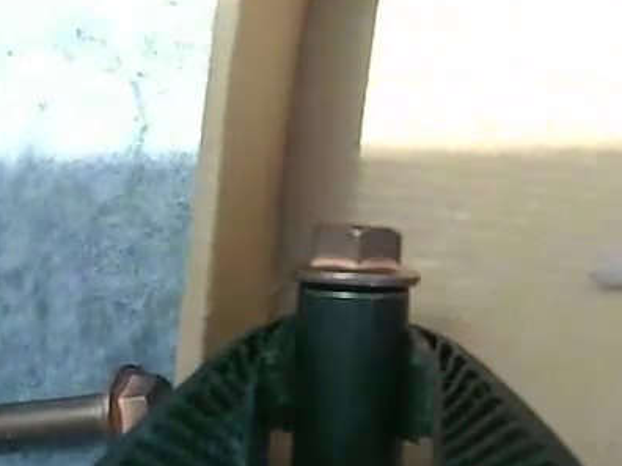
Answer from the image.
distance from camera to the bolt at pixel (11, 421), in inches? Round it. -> 7 inches
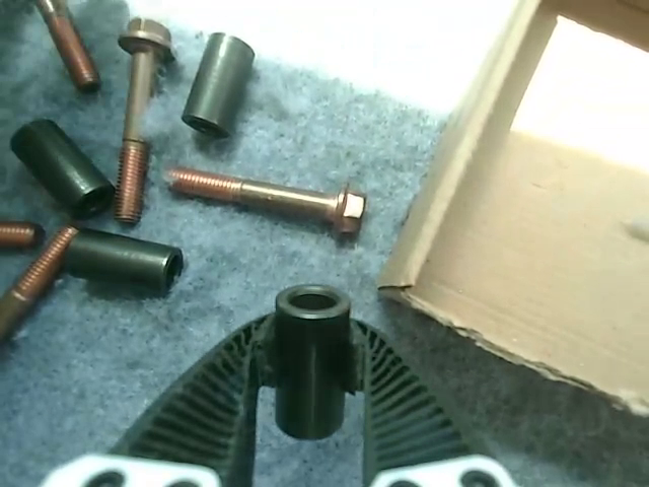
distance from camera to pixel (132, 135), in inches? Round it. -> 7 inches
